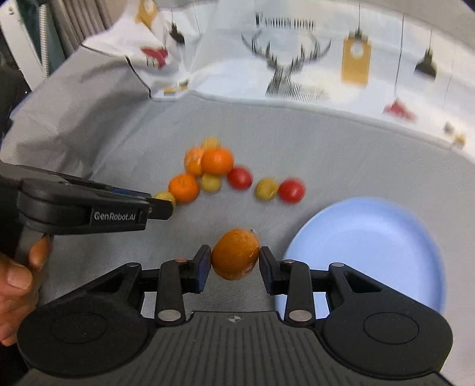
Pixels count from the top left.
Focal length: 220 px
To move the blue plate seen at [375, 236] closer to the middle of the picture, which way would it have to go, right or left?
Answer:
Left
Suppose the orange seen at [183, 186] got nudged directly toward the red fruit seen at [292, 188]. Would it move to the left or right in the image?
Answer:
Right
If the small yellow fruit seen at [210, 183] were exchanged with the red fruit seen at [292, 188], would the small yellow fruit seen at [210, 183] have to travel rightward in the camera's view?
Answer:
Yes
